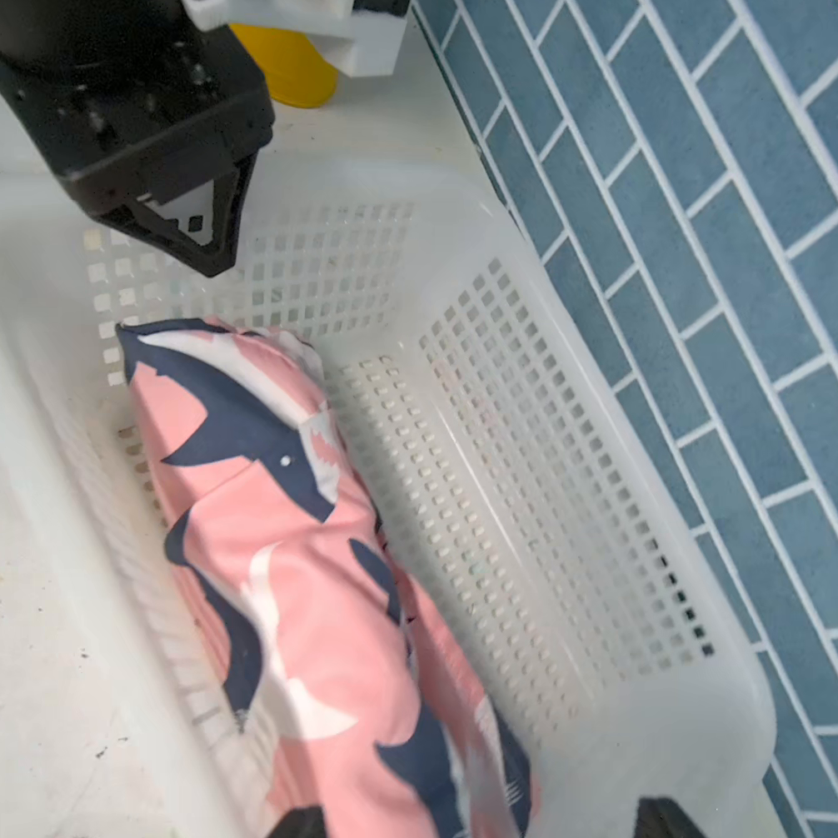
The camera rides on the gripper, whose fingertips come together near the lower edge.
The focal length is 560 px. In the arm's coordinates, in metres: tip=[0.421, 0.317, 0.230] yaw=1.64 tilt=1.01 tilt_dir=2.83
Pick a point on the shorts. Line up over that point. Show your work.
Shorts: at (316, 609)
Spot straight below the gripper: (223, 791)
Gap right in the picture ≈ 0.007 m
Gap up in the picture ≈ 0.061 m
Picture right, in the arm's axes = (cos(yaw), sin(yaw)) = (cos(1.64), sin(1.64)) = (-0.069, 0.998)
Picture up, in the arm's axes = (-sin(yaw), cos(yaw)) = (-0.998, -0.069)
Move = gap right * picture right + gap up * picture up = 0.007 * (-0.069, 0.998) + 0.061 * (-0.998, -0.069) = (-0.061, 0.003) m
Target = tip + move = (0.421, 0.317) + (-0.061, 0.003) = (0.360, 0.320) m
Length of the move = sqrt((-0.061)^2 + 0.003^2) = 0.061 m
Lined up already (within 0.02 m)? 0.061 >= 0.02, so no
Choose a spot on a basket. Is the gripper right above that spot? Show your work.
Basket: at (654, 591)
Spot straight below the gripper: (223, 791)
Gap right in the picture ≈ 0.193 m
Gap up in the picture ≈ 0.096 m
Picture right, in the arm's axes = (cos(yaw), sin(yaw)) = (cos(1.64), sin(1.64)) = (-0.069, 0.998)
Picture up, in the arm's axes = (-sin(yaw), cos(yaw)) = (-0.998, -0.069)
Move = gap right * picture right + gap up * picture up = 0.193 * (-0.069, 0.998) + 0.096 * (-0.998, -0.069) = (-0.109, 0.186) m
Target = tip + move = (0.421, 0.317) + (-0.109, 0.186) = (0.312, 0.503) m
Length of the move = sqrt((-0.109)^2 + 0.186^2) = 0.216 m
Lined up (within 0.02 m)? 0.216 >= 0.02, so no
